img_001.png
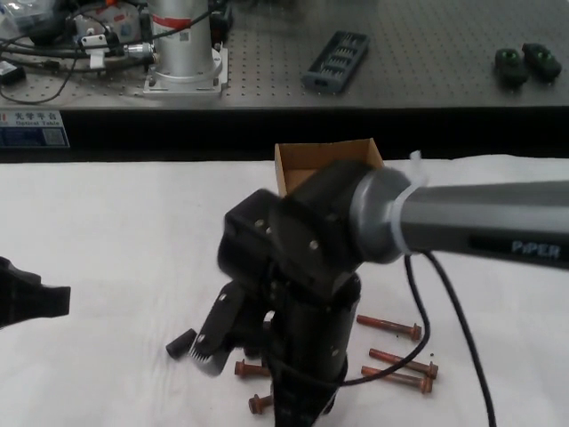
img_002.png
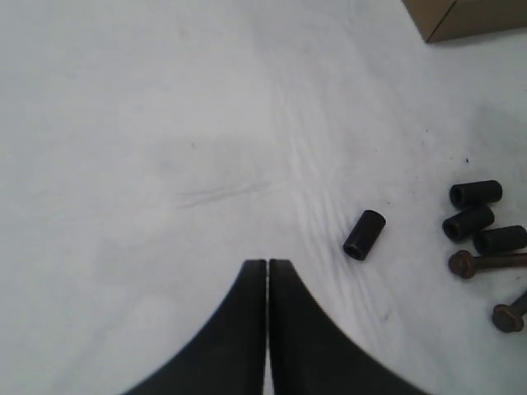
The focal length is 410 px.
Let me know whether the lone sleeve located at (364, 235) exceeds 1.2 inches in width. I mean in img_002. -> nope
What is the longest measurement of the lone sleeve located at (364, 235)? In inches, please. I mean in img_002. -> 1.5 inches
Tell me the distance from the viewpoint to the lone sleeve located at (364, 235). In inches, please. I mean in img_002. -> 11.2 inches
